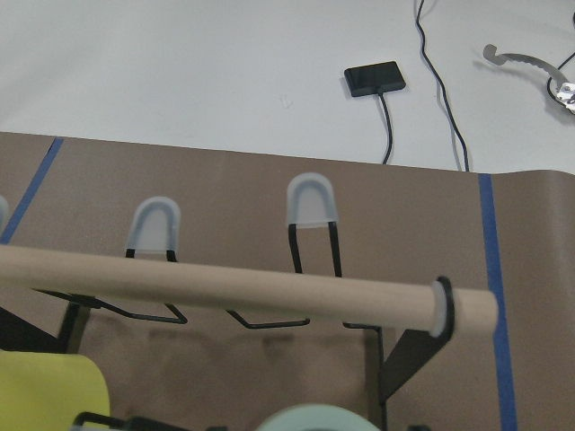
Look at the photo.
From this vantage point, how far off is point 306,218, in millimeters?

Depth: 169 mm.

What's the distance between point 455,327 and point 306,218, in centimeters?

That's roughly 6.9 cm.

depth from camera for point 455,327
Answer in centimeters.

About 12.6 cm from the camera.

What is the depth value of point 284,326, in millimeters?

The depth is 305 mm.

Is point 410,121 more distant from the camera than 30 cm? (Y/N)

Y

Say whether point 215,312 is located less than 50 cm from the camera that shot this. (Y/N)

Y

